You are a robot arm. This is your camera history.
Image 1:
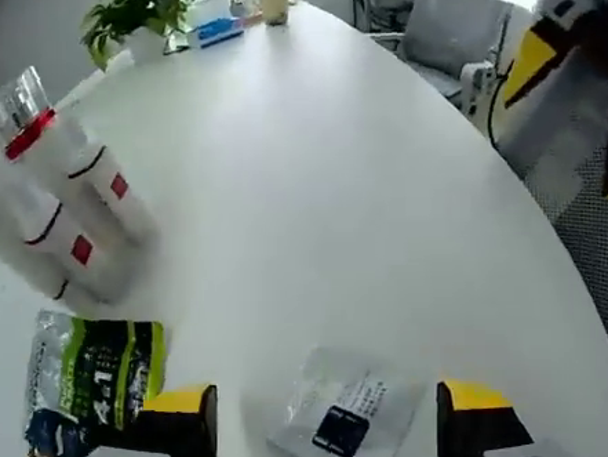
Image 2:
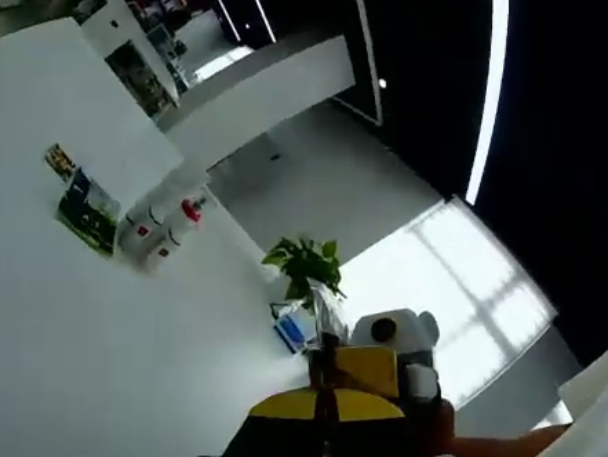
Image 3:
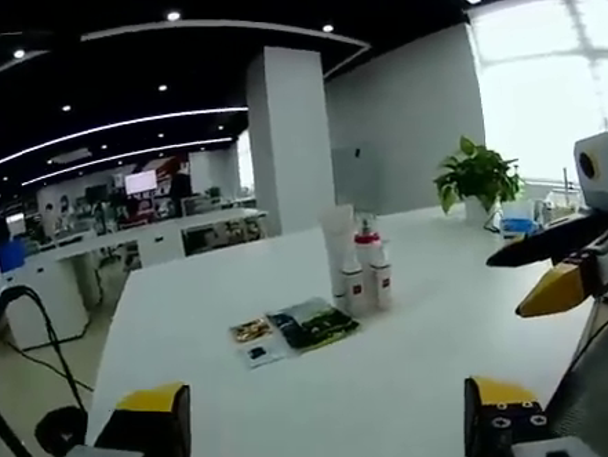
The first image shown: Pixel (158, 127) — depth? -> Roughly 33.2 cm from the viewpoint.
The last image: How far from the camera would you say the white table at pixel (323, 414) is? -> I'd say 25.5 cm.
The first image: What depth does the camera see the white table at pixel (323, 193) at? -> The white table at pixel (323, 193) sits about 21.0 cm away.
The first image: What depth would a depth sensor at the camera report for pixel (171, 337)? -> Roughly 15.0 cm.
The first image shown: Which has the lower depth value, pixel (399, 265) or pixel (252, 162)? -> Going with pixel (399, 265).
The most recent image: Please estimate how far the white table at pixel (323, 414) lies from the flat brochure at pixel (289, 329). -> I'd say 19.5 cm.
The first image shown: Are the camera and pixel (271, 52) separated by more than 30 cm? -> yep
